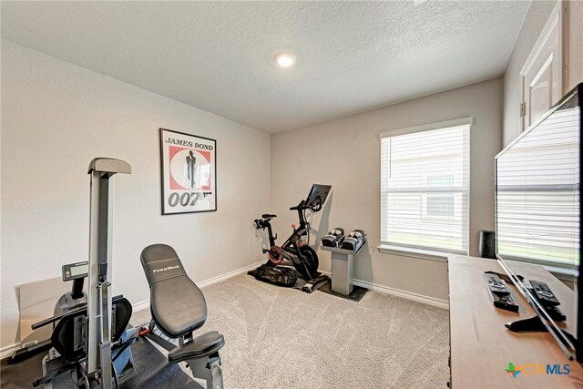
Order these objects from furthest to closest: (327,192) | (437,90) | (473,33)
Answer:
(327,192) → (437,90) → (473,33)

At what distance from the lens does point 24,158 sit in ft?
6.31

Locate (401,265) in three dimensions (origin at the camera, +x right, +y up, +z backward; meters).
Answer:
(1.49, -0.96, -2.99)

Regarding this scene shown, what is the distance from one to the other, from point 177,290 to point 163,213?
1.48 m

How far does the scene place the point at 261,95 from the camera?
2.82 m

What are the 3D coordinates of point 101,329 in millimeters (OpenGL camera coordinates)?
(-1150, -816, -1335)

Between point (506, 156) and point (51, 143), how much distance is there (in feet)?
12.1

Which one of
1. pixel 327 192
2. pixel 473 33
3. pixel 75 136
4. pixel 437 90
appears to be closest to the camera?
pixel 473 33

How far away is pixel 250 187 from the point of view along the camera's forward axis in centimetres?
412

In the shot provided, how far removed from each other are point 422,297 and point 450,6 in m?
2.98

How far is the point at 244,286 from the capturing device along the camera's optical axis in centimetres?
333

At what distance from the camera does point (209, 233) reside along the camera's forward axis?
342cm

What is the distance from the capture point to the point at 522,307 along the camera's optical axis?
3.61ft

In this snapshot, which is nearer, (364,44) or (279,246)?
(364,44)

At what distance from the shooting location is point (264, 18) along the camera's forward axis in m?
1.60

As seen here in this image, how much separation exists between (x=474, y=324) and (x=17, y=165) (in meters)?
3.39

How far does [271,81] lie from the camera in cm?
248

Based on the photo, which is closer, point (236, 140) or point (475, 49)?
point (475, 49)

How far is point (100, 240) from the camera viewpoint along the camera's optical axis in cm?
132

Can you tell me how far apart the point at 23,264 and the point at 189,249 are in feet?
4.97

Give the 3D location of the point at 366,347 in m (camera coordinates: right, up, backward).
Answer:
(0.68, -1.38, -1.99)

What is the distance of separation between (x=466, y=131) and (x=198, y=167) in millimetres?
3494

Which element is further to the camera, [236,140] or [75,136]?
[236,140]
